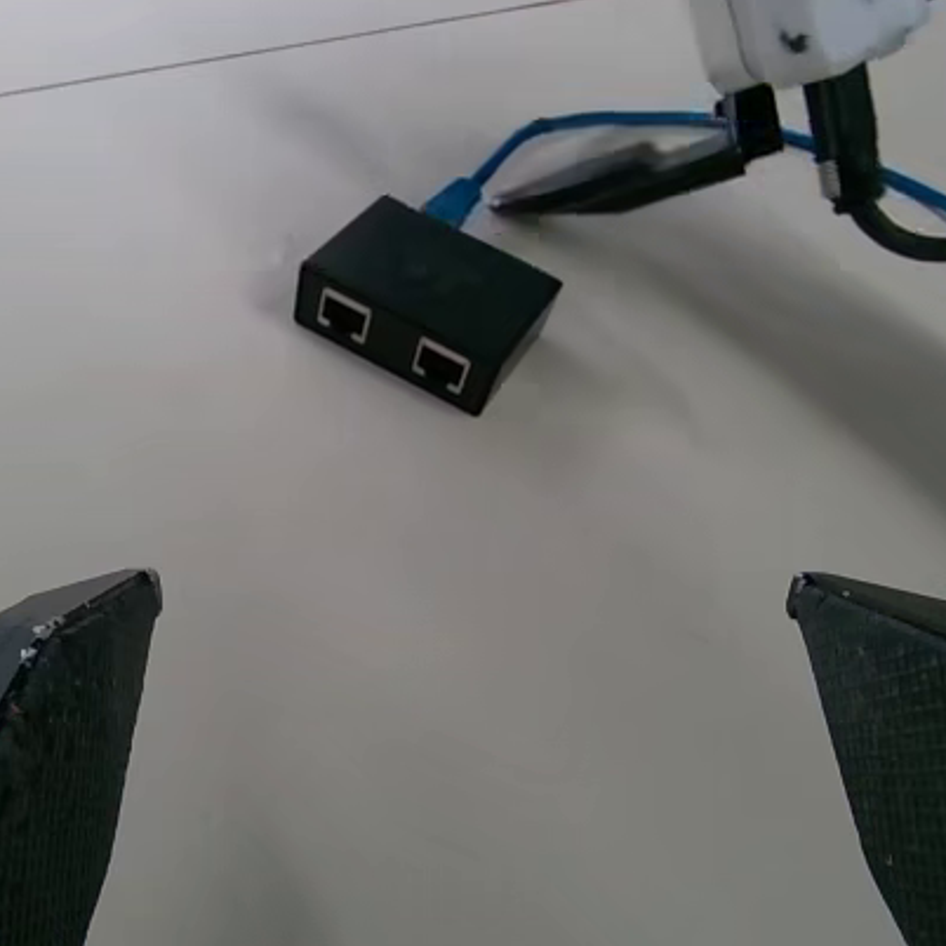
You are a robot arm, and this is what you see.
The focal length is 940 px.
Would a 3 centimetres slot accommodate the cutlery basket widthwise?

Not in frame

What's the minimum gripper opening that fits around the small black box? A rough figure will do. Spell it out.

Five centimetres

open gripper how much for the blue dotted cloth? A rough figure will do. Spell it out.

Not in the image

